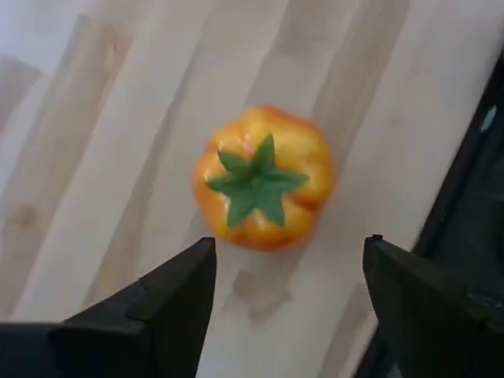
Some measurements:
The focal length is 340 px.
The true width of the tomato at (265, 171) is 6.7cm.
